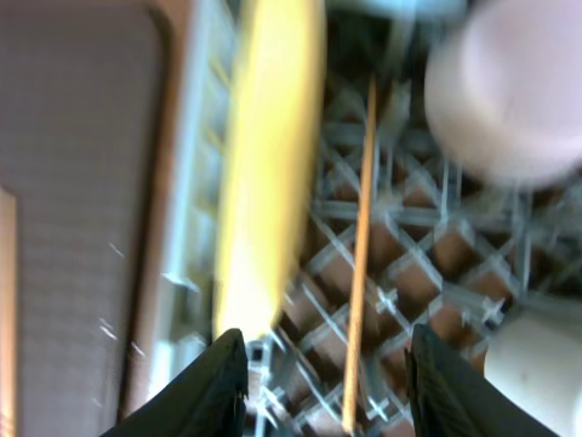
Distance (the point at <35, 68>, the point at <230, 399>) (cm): 35.1
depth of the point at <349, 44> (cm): 28.9
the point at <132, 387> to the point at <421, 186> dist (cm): 26.0
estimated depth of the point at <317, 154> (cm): 28.6
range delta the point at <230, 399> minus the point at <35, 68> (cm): -24.4
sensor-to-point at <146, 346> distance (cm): 30.4
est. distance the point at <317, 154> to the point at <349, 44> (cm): 8.7
